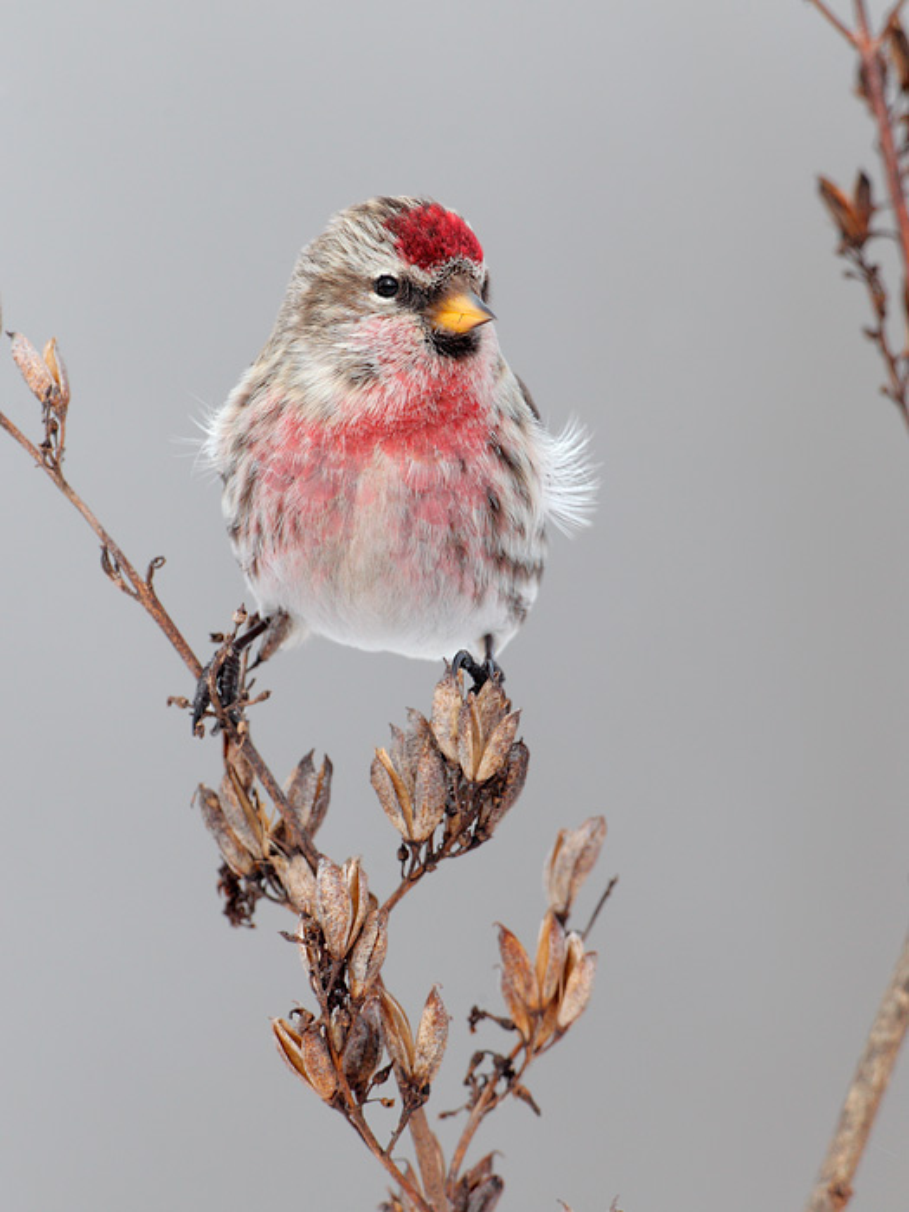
- What distance separates the dry seed pod seen at [516, 982] from the camera?
- 290 mm
- From the camera's point of view, is the point at [383, 1037] or the small finch farther away?
- the small finch
- Which is the more distant of the point at [442, 319] and the point at [352, 913]?
- the point at [442, 319]
- For the log: distance between the dry seed pod seen at [516, 982] and the small finch seen at [393, 447]?
- 113 mm
- How far do you reckon the point at [442, 319] is from the point at [364, 419]?
- 27 mm
